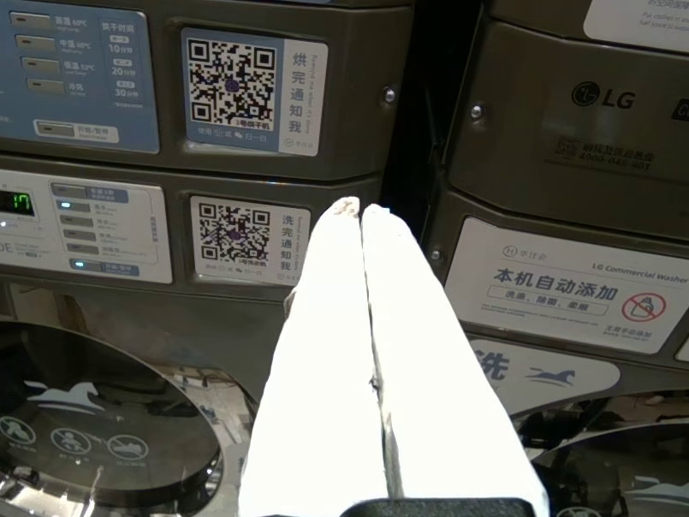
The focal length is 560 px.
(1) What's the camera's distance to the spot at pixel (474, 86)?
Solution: 0.408 meters
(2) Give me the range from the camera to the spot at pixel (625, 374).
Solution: 0.537 meters
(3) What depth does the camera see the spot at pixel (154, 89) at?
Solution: 0.387 meters
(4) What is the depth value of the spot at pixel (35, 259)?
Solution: 0.494 meters
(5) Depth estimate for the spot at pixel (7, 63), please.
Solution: 0.375 meters
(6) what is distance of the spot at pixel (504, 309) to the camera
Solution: 0.506 meters
